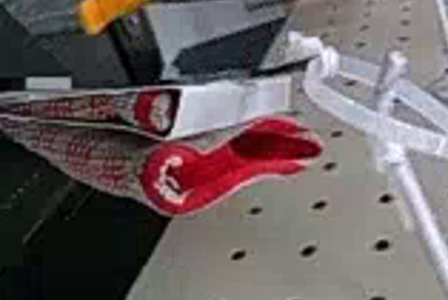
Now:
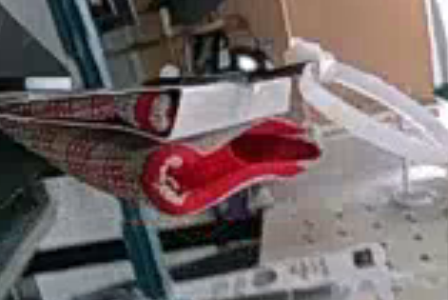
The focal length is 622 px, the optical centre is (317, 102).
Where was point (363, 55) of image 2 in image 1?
out of view
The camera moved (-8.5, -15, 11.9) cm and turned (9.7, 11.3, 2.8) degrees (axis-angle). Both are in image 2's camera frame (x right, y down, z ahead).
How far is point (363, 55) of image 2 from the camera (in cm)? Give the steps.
Same point in image 1: out of view, so can't triangulate
Depth ≈ 395.2 cm
